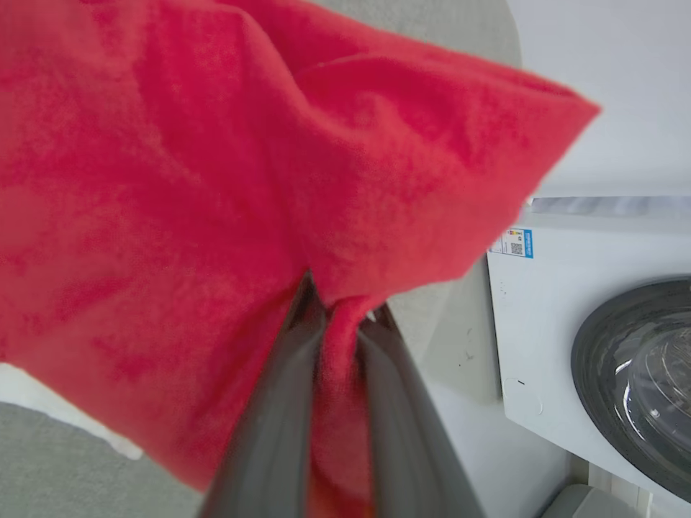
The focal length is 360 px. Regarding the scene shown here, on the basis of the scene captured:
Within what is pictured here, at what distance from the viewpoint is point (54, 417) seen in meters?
0.14

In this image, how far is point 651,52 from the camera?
440 millimetres

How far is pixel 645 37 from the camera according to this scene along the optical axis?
0.43 metres

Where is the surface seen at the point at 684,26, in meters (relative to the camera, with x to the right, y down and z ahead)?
(0.396, -0.271, 0.396)

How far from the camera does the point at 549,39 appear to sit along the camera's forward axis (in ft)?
1.58

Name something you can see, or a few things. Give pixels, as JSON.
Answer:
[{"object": "garment", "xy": [162, 180]}, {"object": "white front-loading washing machine", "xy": [630, 346]}]

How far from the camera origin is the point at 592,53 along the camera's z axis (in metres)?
0.47

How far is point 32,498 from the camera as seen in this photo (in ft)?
0.44

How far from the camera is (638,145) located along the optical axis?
0.58 m

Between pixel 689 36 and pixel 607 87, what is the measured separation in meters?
0.11

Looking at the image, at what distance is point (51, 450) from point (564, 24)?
0.64 m

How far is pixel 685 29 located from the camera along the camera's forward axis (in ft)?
1.30

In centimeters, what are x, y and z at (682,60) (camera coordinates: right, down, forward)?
(42.3, -25.0, 43.1)
